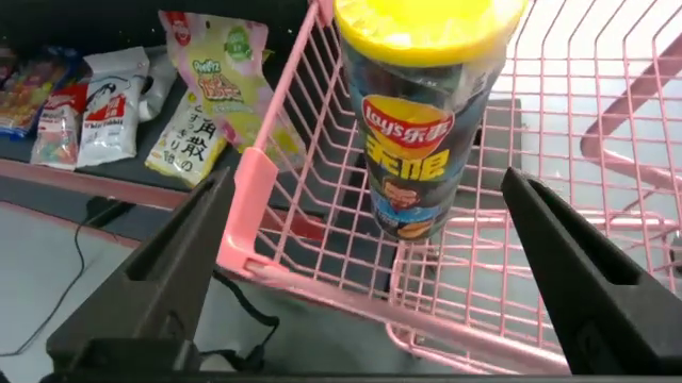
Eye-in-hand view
lens-to-point at 249,46 distance - 33 centimeters.
depth reading for the point at 115,112 - 60 centimeters.
the point at 243,82 / the point at 428,117 distance - 27 centimeters.
the point at 243,82 camera depth - 36 centimeters.
distance from camera to the point at 241,210 - 21 centimeters.
the point at 135,122 depth (from camera) - 60 centimeters.
